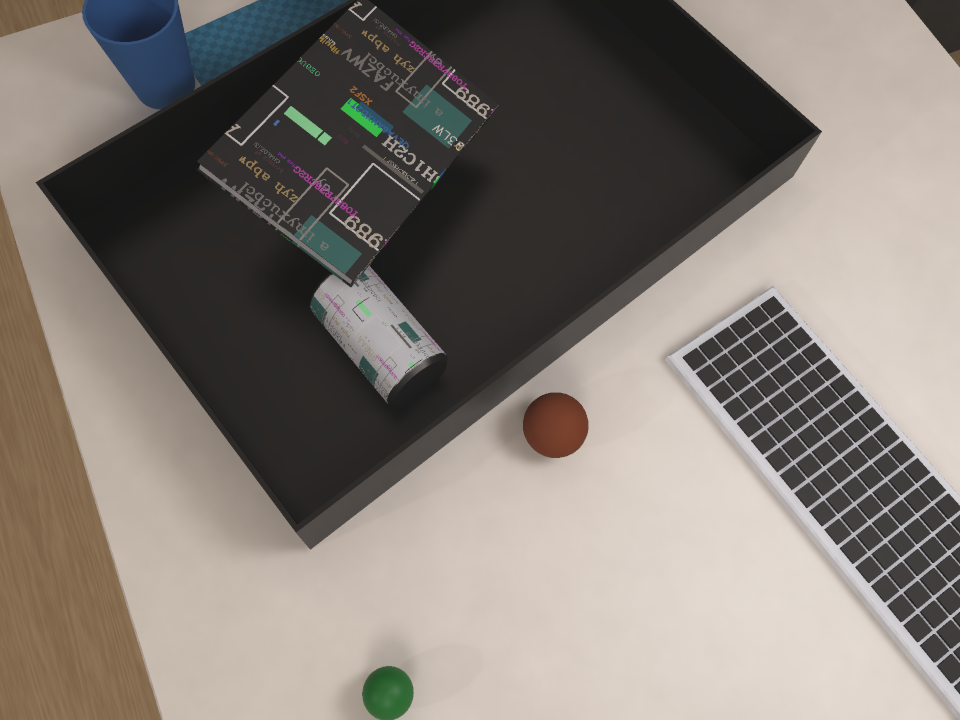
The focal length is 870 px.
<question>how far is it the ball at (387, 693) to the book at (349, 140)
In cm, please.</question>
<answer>46.3 cm.</answer>
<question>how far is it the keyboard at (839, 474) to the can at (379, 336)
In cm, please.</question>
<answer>41.5 cm.</answer>
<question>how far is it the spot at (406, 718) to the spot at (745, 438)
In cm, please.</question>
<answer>37.1 cm.</answer>
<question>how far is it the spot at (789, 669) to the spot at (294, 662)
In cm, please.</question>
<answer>40.2 cm.</answer>
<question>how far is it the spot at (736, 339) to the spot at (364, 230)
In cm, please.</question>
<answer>35.2 cm.</answer>
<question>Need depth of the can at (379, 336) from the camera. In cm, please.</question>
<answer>73.9 cm.</answer>
